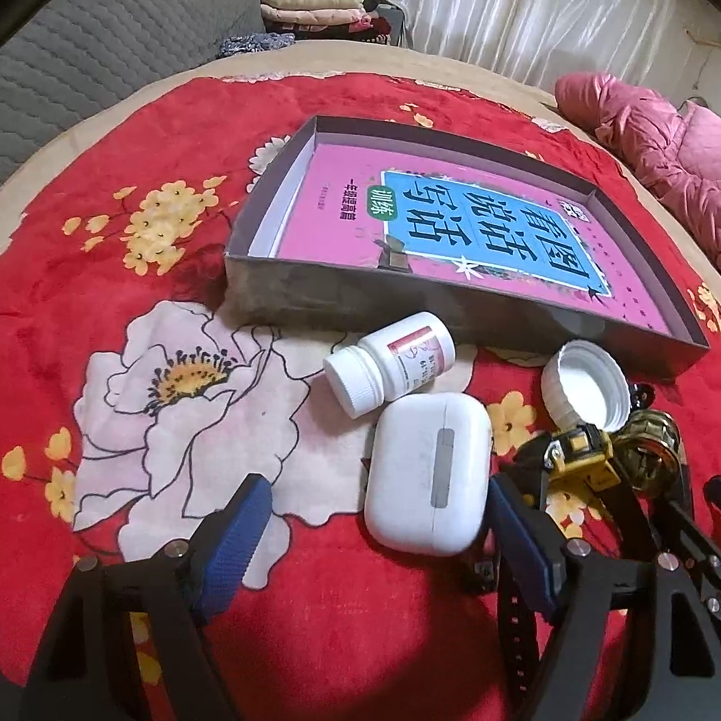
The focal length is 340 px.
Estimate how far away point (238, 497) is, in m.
0.093
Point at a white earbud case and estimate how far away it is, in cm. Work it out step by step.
Location: (428, 472)
Endpoints: (370, 465), (488, 480)
Size in the image = sqrt((488 - 370)**2 + (480 - 465)**2) = 119 px
True size ~ 4.2 cm
Depth = focal length * true size / size in the image = 340 * 4.2 / 119 = 12.0 cm
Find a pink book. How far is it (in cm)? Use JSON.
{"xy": [438, 222], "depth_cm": 20.3}
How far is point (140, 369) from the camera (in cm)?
11.5
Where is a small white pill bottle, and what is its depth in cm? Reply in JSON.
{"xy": [390, 362], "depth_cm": 12.0}
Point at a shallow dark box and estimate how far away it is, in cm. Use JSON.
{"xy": [294, 289], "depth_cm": 13.1}
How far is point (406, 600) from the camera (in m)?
0.103
